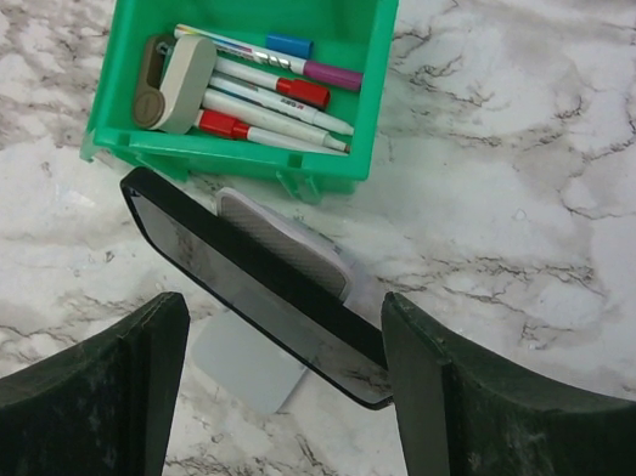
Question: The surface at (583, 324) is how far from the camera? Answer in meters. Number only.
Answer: 0.280

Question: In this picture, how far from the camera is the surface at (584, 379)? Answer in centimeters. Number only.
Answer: 27.7

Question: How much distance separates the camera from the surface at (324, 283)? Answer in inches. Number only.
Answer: 7.3

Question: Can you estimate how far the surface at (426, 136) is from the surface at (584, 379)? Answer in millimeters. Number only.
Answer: 171

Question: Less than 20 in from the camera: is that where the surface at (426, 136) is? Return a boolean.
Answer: true

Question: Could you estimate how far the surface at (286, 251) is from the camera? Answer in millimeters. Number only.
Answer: 186

